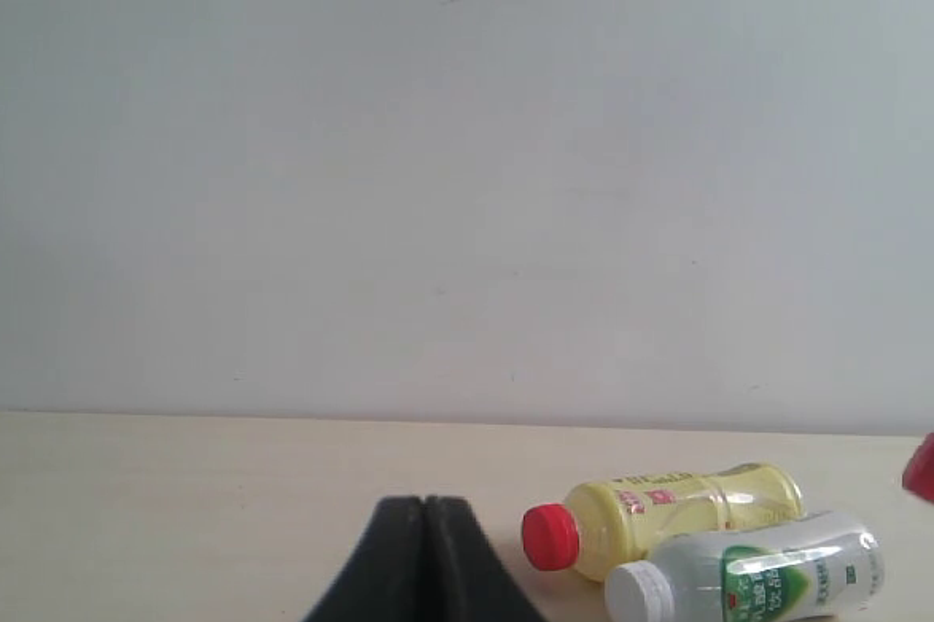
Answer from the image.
Input: From the camera's viewpoint, should the white bottle near [705, 589] be moved left or right to close the sideways gap to the red cap near [549, 536]?
Output: Left
Input: If a visual-servo error is the white bottle near [705, 589]'s pixel position minus the red cap near [549, 536]'s, does the x part of that error point left or right?
Output: Right
